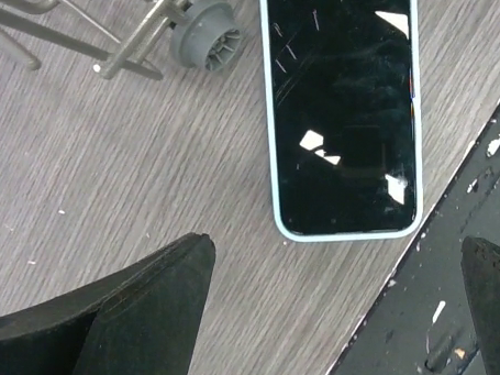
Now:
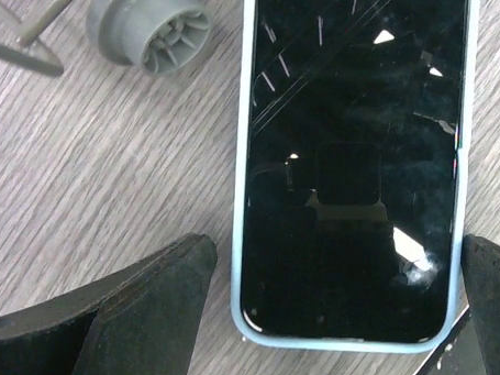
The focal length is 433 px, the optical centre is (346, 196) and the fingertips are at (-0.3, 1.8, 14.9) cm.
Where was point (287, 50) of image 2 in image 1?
[291, 42]
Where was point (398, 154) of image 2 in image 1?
[373, 105]
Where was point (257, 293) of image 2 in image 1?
[291, 207]
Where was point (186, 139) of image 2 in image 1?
[231, 112]
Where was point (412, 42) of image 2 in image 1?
[374, 29]
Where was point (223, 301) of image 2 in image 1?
[269, 219]
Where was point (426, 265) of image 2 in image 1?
[400, 178]
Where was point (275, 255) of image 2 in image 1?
[299, 182]
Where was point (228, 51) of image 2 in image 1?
[252, 49]
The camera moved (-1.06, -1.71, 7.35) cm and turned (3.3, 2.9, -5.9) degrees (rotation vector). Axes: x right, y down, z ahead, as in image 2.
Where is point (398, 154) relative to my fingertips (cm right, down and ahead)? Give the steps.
In image 1: (373, 105)
Lens distortion: small
With the camera's turn undone = (373, 105) rotated by (-3.3, -2.9, 5.9) degrees = (359, 133)
Shift in x = 359 - 398 = -39 px
Pixels from centre = 359 - 346 = 13 px
Depth = (focal length · move right - pixels from centre · move ahead) / shift = (433 · (-1.06) - 13 · 7.35) / (-39) = (-458.98 - 95.55) / (-39) = -554.53 / (-39) = 14.2 cm
Right of the camera = (x - centre x) · depth / focal length = (398 - 346) · 14.2 / 433 = 1.7 cm
Down from the camera = (y - centre y) · depth / focal length = (154 - 196) · 14.2 / 433 = -1.4 cm
From the fingertips = (right, down, depth) - fingertips = (1.7, -1.4, 14.2) - (-0.3, 1.8, 14.9) = (2.0, -3.2, -0.7) cm
Between the fingers? no
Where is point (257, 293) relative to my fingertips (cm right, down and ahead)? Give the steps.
In image 1: (291, 207)
Lens distortion: small
With the camera's turn undone = (291, 207) rotated by (-3.3, -2.9, 5.9) degrees = (266, 225)
Shift in y = 225 - 293 = -68 px
Pixels from centre = 225 - 196 = 29 px
Depth = (focal length · move down - pixels from centre · move ahead) / shift = (433 · (-1.71) - 29 · 7.35) / (-68) = (-740.43 - 213.15) / (-68) = -953.58 / (-68) = 14.0 cm
Right of the camera = (x - centre x) · depth / focal length = (257 - 346) · 14.0 / 433 = -2.9 cm
Down from the camera = (y - centre y) · depth / focal length = (293 - 196) · 14.0 / 433 = 3.1 cm
From the fingertips = (right, down, depth) - fingertips = (-2.9, 3.1, 14.0) - (-0.3, 1.8, 14.9) = (-2.6, 1.3, -0.9) cm
Between the fingers? maybe
